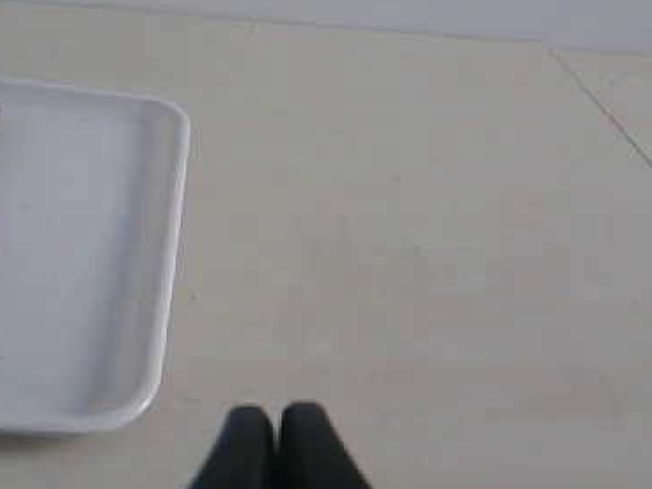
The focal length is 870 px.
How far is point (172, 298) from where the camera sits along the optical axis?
0.396m

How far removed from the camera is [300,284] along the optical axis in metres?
0.421

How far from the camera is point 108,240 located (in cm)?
42.1

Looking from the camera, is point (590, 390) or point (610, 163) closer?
point (590, 390)

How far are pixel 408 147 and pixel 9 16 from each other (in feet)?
0.945

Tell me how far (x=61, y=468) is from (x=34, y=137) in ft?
0.745

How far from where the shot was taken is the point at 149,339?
1.195 feet

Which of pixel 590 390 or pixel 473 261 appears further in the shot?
pixel 473 261

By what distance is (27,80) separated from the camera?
524 mm

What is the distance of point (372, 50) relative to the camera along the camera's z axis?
660 millimetres

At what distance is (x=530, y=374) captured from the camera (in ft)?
1.318

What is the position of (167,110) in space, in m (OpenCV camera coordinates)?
(-0.094, -0.080, 0.515)

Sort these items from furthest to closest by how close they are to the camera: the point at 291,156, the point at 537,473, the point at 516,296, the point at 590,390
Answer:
the point at 291,156 > the point at 516,296 > the point at 590,390 > the point at 537,473

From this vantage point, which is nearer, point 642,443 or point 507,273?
point 642,443

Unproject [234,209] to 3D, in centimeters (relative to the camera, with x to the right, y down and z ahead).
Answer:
(-4.9, -1.8, 46.1)

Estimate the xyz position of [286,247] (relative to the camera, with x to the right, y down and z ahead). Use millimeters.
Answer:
(-20, 1, 443)

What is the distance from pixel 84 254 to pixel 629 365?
0.261 metres

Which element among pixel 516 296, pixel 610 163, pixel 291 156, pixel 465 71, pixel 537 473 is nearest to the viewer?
pixel 537 473

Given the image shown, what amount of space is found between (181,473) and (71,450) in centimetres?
4.1

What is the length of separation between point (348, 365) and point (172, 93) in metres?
0.248

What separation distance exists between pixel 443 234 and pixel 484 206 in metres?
0.045

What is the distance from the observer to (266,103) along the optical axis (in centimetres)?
56.3

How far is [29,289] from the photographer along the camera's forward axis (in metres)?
0.383
